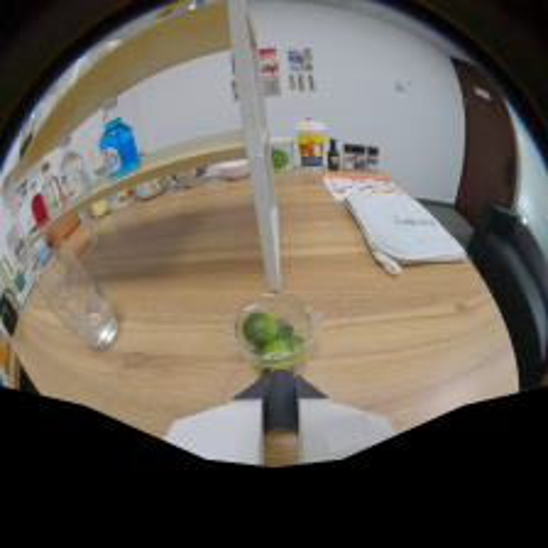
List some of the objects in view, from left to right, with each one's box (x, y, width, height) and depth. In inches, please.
- wooden shelf: [32, 130, 215, 115]; 5.8 in
- white bowl: [218, 159, 32, 22]; 20.3 in
- green lime: [272, 149, 17, 20]; 20.1 in
- orange patterned placemat: [323, 171, 83, 30]; 18.1 in
- small dark bottle: [328, 139, 12, 32]; 20.6 in
- spice jar: [342, 144, 13, 27]; 20.6 in
- white cloth bag: [345, 193, 122, 81]; 11.0 in
- spice jar: [355, 144, 12, 27]; 20.1 in
- spice jar: [367, 147, 12, 27]; 19.6 in

